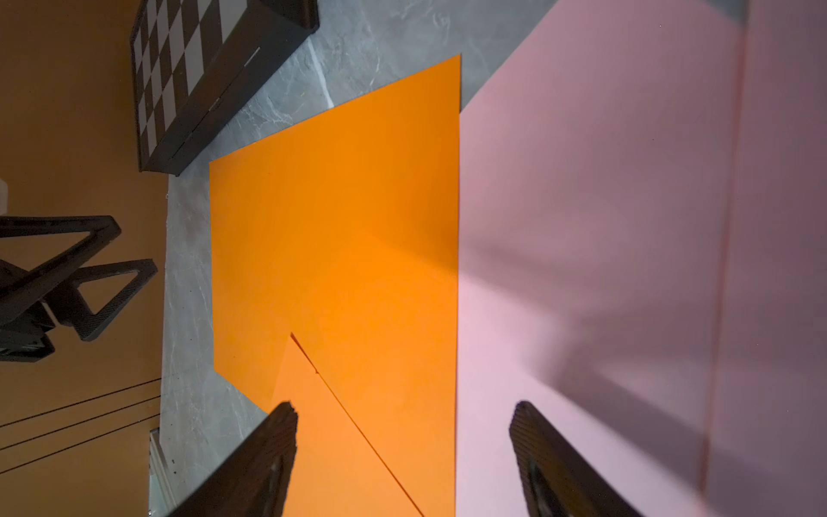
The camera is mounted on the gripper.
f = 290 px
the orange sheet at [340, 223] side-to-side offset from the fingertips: left 4.1 centimetres
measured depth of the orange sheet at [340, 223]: 18.0 centimetres
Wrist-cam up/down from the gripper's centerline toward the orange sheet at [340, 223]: up
